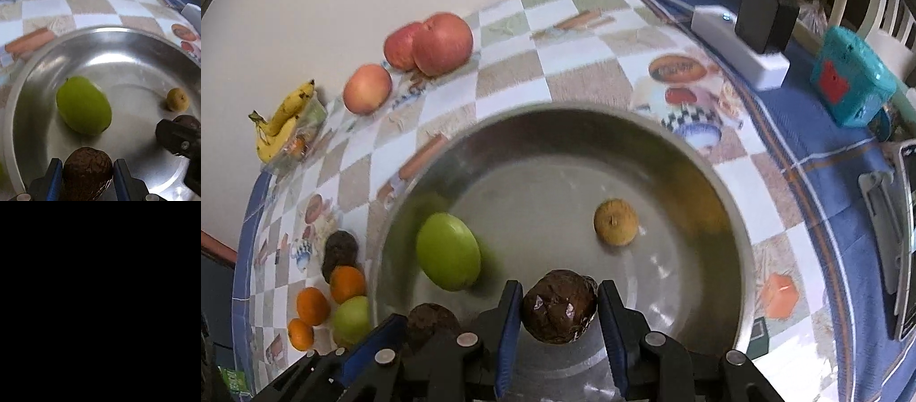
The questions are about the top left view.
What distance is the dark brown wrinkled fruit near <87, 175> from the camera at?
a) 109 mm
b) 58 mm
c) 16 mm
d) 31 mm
a)
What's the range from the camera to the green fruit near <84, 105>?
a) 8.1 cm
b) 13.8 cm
b)
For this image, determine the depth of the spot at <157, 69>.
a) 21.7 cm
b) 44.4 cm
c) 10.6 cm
a)
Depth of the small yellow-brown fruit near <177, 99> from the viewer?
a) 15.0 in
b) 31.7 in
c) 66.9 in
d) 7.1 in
d)
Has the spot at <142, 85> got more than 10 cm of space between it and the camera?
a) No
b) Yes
b)
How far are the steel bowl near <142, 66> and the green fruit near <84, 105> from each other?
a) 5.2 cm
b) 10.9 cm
b)
